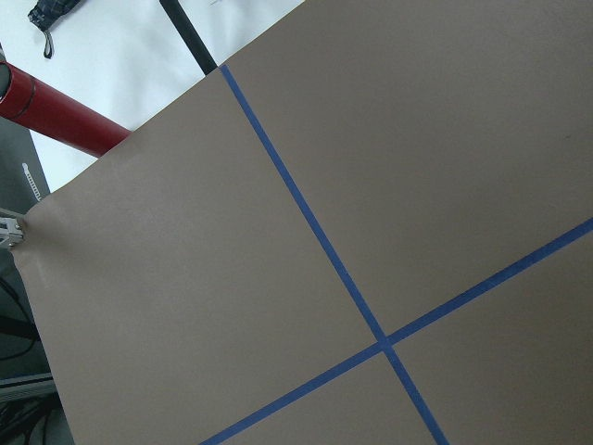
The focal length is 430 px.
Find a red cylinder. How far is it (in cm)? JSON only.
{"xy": [31, 104], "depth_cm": 53.2}
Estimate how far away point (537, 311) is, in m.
0.40
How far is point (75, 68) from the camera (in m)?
0.79
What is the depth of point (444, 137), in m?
0.46
